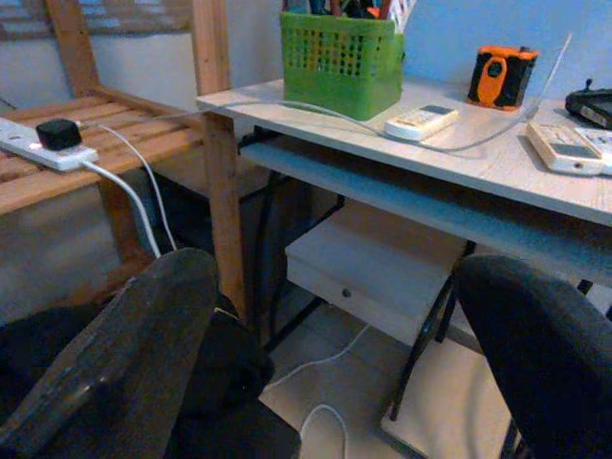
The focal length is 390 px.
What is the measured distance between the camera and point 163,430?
7.2 centimetres

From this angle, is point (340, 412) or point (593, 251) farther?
point (340, 412)

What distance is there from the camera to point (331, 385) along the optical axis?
93.4 centimetres

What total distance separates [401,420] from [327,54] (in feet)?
2.396

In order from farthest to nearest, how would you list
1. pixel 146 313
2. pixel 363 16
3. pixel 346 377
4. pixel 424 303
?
pixel 346 377
pixel 424 303
pixel 363 16
pixel 146 313

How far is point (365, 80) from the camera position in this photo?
49.8 centimetres

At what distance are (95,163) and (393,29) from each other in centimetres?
44.1

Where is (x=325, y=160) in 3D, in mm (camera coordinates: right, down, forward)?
(25, -101, 561)

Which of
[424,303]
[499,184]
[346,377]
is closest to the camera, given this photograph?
[499,184]

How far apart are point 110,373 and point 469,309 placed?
0.081 meters

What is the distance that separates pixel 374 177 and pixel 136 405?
481 millimetres

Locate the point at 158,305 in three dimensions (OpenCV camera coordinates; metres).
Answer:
(-0.028, 0.014, 0.070)

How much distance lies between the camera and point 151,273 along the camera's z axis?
0.262 ft

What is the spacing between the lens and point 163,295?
2.87 inches

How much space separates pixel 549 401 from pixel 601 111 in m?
0.588

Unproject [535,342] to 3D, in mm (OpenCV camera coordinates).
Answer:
(43, 21, 71)

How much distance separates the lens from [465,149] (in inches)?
17.60

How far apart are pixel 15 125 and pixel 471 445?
1.017 metres

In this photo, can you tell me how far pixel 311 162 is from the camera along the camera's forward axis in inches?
21.82

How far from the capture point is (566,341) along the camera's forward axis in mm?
65

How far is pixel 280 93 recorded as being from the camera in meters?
0.624

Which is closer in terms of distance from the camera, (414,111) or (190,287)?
(190,287)

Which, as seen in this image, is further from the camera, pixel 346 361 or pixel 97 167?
pixel 346 361
